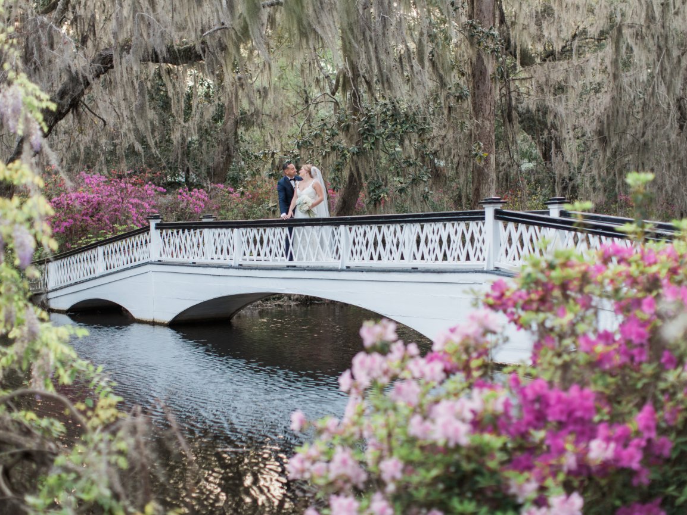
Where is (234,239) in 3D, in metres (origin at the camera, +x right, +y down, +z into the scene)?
(-1.80, -0.31, 13.23)

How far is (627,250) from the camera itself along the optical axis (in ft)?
13.4

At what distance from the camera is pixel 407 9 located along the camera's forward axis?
14.1 meters

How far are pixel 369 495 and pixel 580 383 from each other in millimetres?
1340

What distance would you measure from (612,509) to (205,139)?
63.3ft

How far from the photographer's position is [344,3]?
1369cm

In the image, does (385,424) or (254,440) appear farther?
(254,440)

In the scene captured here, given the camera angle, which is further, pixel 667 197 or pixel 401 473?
pixel 667 197

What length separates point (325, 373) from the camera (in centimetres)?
1002

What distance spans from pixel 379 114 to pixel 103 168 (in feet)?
28.4

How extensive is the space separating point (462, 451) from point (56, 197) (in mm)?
16488

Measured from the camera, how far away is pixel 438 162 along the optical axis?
55.5 ft

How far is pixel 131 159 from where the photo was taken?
2250 centimetres

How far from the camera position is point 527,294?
3.70 meters

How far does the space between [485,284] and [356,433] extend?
20.1 feet

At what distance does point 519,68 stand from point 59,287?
40.6 ft

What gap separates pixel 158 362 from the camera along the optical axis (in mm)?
10897

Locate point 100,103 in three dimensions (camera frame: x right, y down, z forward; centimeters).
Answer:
(-470, -297, 1545)

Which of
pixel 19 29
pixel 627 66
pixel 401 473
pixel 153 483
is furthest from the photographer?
pixel 627 66

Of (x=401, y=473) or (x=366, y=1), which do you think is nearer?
(x=401, y=473)

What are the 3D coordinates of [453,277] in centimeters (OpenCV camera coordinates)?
(133, 24, 963)

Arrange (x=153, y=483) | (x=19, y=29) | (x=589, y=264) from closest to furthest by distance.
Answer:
(x=589, y=264) → (x=153, y=483) → (x=19, y=29)

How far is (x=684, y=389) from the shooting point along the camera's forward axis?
3356 mm
